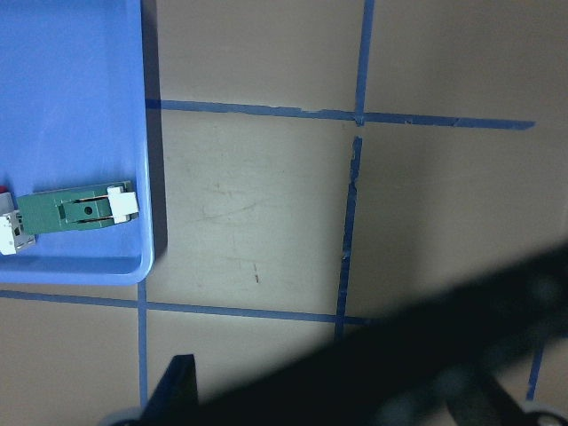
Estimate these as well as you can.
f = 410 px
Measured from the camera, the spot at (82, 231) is 48 centimeters away.
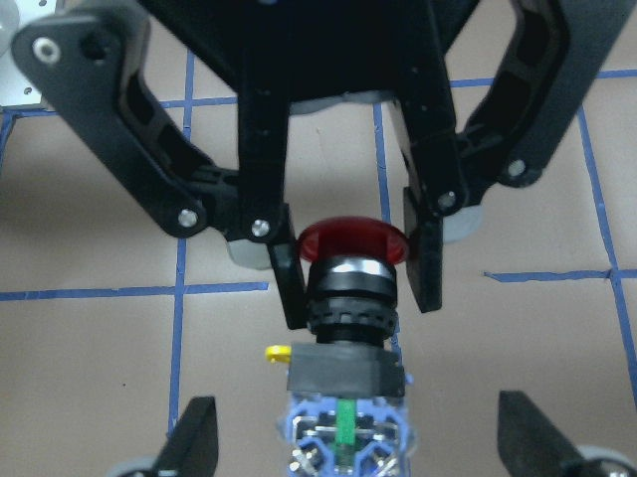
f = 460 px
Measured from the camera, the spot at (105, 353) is 51 centimeters away.
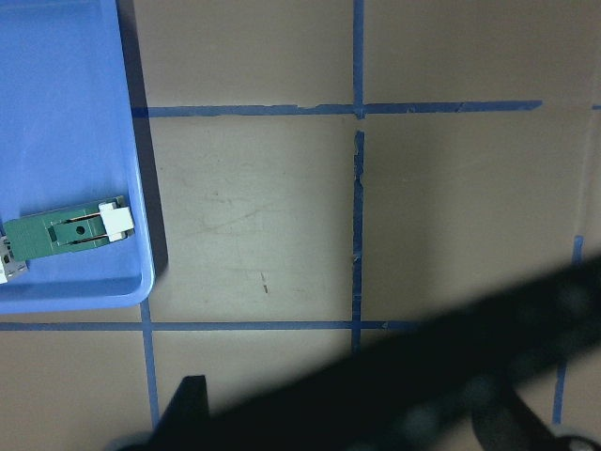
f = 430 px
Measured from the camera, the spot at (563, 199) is 46 centimeters away.
